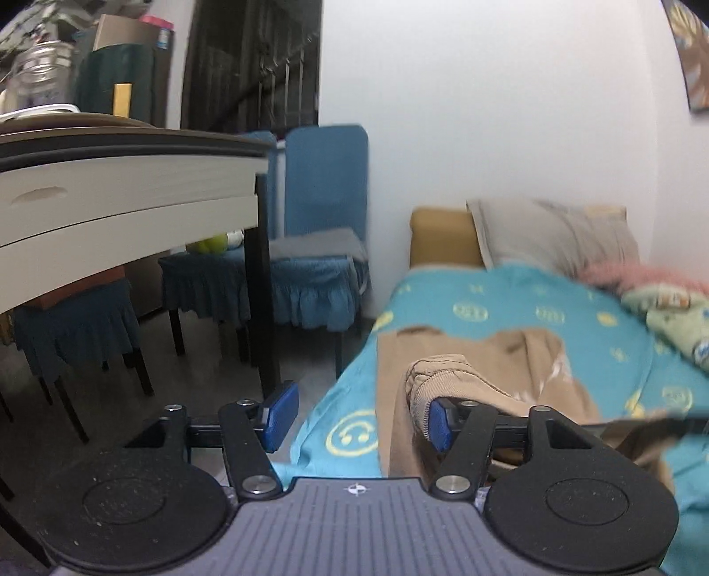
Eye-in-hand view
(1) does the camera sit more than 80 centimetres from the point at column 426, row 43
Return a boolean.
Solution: true
